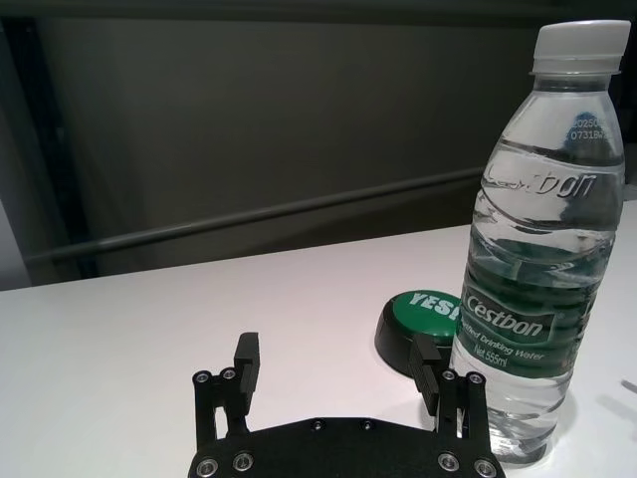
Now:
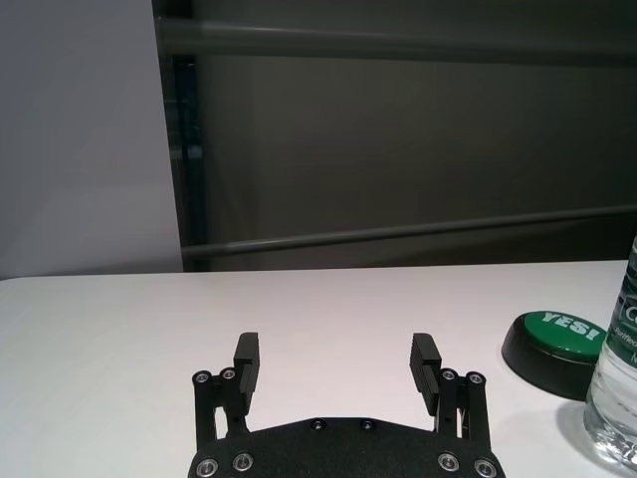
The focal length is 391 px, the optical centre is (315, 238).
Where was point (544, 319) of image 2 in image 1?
[412, 301]
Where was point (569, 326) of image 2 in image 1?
[434, 307]
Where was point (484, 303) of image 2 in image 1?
[366, 283]
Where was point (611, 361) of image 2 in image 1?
[459, 352]
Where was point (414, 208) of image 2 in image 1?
[315, 181]
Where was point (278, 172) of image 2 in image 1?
[161, 153]
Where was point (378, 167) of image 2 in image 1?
[273, 141]
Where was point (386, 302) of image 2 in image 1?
[264, 294]
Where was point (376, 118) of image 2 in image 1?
[265, 87]
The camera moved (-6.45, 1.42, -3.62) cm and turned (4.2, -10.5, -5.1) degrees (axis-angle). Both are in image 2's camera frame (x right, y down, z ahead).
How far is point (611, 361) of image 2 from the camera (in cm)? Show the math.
Same point in image 1: (459, 352)
Lens distortion: small
Without the rotation = (459, 352) rotated by (-4.2, 10.5, 5.1) degrees = (539, 413)
Parallax in x = 539 - 611 = -72 px
Pixels from centre = 539 - 315 = 224 px
Depth = (focal length * move right - pixels from centre * move ahead) / parallax = (391 * (-6.45) - 224 * (-3.62)) / (-72) = (-2521.95 - (-810.88)) / (-72) = -1711.07 / (-72) = 23.8 cm
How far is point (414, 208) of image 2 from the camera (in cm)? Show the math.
Same point in image 1: (315, 181)
Lens distortion: small
Without the rotation = (315, 181) rotated by (-4.2, 10.5, 5.1) degrees = (391, 213)
Parallax in x = 391 - 414 = -23 px
Pixels from centre = 391 - 315 = 76 px
Depth = (focal length * move right - pixels from centre * move ahead) / parallax = (391 * (-6.45) - 76 * (-3.62)) / (-23) = (-2521.95 - (-275.12)) / (-23) = -2246.83 / (-23) = 97.7 cm
